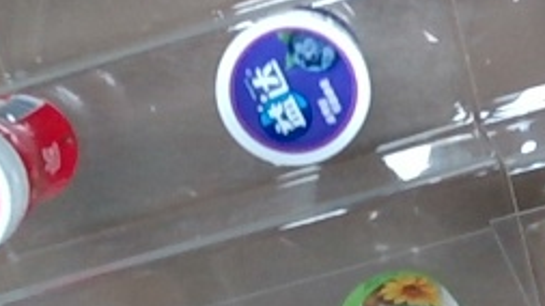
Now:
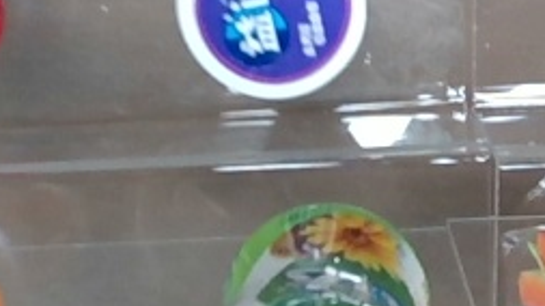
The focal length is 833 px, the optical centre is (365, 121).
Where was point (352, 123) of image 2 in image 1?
[383, 162]
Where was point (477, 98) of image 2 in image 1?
[483, 115]
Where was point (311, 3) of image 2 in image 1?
[323, 81]
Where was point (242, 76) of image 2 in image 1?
[282, 151]
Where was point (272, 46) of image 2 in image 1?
[300, 122]
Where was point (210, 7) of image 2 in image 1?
[244, 103]
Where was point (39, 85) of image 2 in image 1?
[114, 187]
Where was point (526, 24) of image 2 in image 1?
[517, 36]
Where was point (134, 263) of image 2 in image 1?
out of view
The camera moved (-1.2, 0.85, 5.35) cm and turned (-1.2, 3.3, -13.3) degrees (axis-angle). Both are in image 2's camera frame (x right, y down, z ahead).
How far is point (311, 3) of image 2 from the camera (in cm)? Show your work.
Same point in image 1: (323, 81)
Lens distortion: small
With the camera's turn undone = (323, 81) rotated by (1.2, -3.3, 13.3) degrees = (287, 49)
Disparity in y = 49 - 3 = 46 px
Pixels from centre = 49 - 121 = -72 px
Depth = (focal length · move down - pixels from centre · move ahead) / disparity = (833 · 0.85 - (-72) · 5.35) / 46 = (708.05 - (-385.2)) / 46 = 1093.25 / 46 = 23.8 cm
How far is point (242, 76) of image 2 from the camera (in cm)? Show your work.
Same point in image 1: (282, 151)
Lens distortion: small
With the camera's turn undone = (282, 151) rotated by (1.2, -3.3, 13.3) degrees = (231, 108)
Disparity in y = 108 - 76 = 32 px
Pixels from centre = 108 - 121 = -13 px
Depth = (focal length · move down - pixels from centre · move ahead) / disparity = (833 · 0.85 - (-13) · 5.35) / 32 = (708.05 - (-69.55)) / 32 = 777.6 / 32 = 24.3 cm
